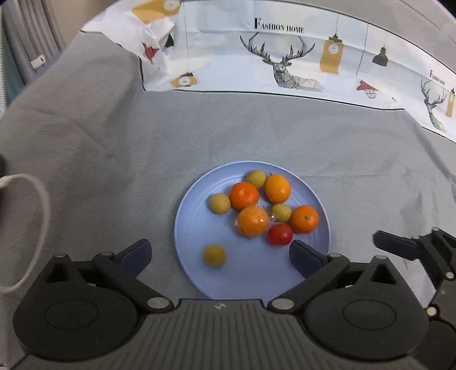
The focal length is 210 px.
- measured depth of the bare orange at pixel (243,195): 26.2 centimetres
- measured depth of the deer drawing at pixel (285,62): 45.7 centimetres
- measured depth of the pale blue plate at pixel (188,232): 25.2 centimetres
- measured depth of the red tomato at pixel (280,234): 24.1 centimetres
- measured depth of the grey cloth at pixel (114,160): 25.4 centimetres
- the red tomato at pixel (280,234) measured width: 3.3 centimetres
